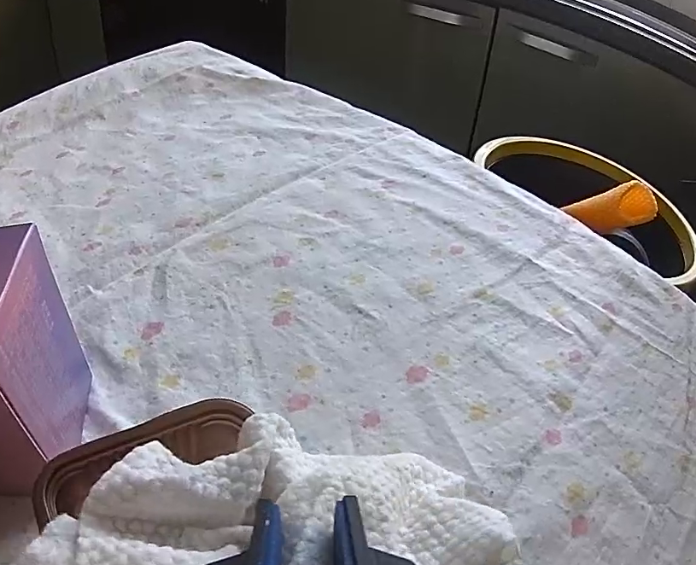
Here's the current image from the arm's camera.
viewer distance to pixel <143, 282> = 232 mm.
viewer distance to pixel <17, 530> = 137 mm.
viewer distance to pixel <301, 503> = 113 mm.
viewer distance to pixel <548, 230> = 302 mm.
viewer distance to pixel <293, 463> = 121 mm.
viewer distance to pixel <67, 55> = 1339 mm.
